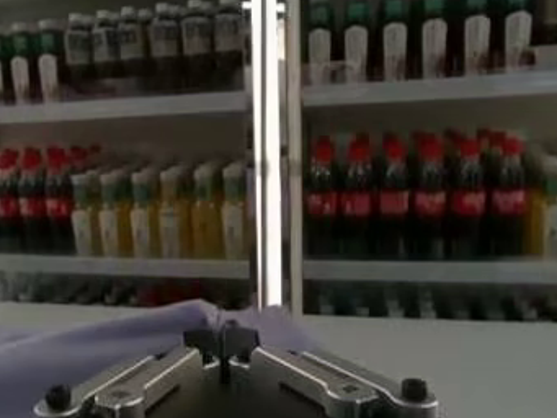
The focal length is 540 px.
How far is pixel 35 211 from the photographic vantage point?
123.5cm

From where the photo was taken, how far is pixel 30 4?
150.6cm

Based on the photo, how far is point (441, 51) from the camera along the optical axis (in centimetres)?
110.5

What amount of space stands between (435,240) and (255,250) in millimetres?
363

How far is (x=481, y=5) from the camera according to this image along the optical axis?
109.4cm

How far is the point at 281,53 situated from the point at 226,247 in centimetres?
41.8

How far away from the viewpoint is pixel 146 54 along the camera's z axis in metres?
1.201

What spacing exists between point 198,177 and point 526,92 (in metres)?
0.658

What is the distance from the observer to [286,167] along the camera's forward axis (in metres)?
1.103

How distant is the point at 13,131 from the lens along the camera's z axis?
1.575 m

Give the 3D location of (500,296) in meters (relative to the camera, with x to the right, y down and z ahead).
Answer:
(0.510, 0.204, 1.334)

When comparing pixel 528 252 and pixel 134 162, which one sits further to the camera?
pixel 134 162

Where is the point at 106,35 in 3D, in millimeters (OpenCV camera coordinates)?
(-389, -394, 1192)

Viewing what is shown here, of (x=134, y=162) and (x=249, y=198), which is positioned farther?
(x=134, y=162)

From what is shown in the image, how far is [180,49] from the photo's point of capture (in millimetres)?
1191

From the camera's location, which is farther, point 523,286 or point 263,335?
point 523,286

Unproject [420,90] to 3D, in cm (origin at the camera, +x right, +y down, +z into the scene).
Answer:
(27.0, -22.9, 110.1)

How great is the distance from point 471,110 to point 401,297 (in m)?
0.494

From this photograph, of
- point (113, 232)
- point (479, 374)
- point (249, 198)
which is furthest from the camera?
point (113, 232)

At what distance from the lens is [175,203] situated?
3.919ft

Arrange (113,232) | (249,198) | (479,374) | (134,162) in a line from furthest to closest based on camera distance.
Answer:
(134,162) → (113,232) → (249,198) → (479,374)

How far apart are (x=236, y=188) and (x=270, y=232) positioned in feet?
0.583

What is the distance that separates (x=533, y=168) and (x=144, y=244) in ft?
2.700
